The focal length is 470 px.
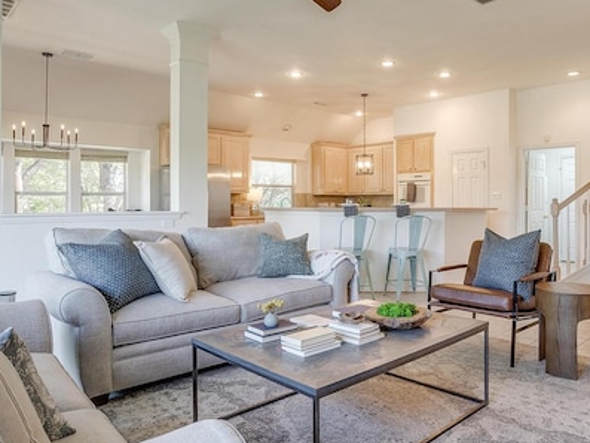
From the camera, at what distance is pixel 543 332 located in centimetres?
315

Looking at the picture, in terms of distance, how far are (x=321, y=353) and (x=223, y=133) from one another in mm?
6777

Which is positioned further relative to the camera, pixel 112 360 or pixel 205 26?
pixel 205 26

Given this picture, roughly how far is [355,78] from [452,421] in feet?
17.4

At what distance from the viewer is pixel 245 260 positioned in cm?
376

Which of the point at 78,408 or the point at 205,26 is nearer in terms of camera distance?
the point at 78,408

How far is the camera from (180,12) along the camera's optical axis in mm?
4347

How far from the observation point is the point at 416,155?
27.4 feet

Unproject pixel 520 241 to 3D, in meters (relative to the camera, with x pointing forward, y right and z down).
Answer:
(3.30, 1.64, 0.14)

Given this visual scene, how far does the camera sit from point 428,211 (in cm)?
564

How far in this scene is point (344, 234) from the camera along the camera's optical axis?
5789 millimetres

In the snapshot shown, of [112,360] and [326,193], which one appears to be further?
[326,193]

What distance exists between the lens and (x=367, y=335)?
2.19 meters

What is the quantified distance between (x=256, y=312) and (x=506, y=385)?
1.61 meters

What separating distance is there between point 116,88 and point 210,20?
9.87 ft

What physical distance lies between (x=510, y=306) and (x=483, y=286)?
1.20ft

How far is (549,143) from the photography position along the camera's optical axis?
6897mm

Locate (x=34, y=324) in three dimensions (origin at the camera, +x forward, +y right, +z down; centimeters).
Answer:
(199, -105, 42)

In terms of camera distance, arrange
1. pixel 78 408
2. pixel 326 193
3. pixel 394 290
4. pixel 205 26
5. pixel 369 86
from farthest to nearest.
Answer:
pixel 326 193 → pixel 369 86 → pixel 394 290 → pixel 205 26 → pixel 78 408

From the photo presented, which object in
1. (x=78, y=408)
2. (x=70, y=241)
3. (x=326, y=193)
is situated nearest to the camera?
(x=78, y=408)

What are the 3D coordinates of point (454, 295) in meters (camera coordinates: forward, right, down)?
(3.30, 1.15, 0.53)

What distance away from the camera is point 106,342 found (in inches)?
101

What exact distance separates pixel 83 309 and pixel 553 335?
274cm
